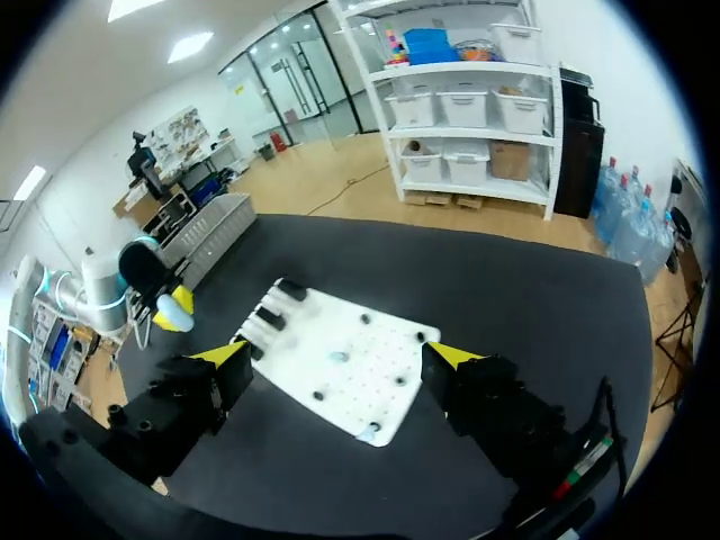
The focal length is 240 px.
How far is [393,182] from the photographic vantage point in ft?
6.669

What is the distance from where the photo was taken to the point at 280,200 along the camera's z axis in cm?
252.5

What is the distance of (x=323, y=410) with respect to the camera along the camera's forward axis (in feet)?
0.808

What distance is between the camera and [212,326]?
0.416 m

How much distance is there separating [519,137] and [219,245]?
1495 millimetres

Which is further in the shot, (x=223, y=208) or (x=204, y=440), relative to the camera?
(x=223, y=208)

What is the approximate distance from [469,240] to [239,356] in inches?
14.71

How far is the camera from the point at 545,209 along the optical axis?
1.210 m

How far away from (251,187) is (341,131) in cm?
161.8

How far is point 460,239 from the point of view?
0.364m

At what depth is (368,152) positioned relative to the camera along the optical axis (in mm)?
2684

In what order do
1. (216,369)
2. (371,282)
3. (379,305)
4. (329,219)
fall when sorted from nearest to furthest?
1. (216,369)
2. (379,305)
3. (371,282)
4. (329,219)

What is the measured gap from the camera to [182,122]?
9.673ft

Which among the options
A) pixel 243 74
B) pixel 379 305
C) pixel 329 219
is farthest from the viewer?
pixel 243 74

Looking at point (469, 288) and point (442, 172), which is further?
point (442, 172)

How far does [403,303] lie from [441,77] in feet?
5.724

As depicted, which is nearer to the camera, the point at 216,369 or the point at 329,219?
the point at 216,369

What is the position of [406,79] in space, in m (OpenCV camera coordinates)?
(0.460, -1.381, 1.356)

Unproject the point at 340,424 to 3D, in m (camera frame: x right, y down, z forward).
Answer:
(-0.006, 0.187, 0.228)

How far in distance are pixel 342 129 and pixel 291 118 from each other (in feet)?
3.656

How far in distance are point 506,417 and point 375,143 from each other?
10.650 feet

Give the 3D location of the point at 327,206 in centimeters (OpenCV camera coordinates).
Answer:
(-15.8, -50.3, 209.4)

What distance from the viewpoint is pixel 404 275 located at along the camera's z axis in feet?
1.163
